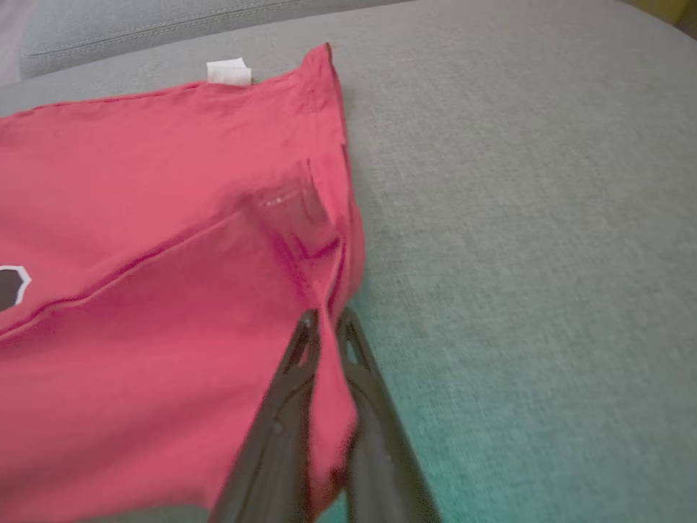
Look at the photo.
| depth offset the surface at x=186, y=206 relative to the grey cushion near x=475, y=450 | 4.4 centimetres |
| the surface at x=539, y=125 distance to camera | 20.4 centimetres |
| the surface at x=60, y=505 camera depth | 10.0 centimetres |
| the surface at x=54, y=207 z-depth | 16.4 centimetres |
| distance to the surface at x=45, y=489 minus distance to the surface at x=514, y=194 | -7.3 centimetres |
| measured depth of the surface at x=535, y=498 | 10.9 centimetres |
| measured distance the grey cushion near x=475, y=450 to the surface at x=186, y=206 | 15.1 centimetres |
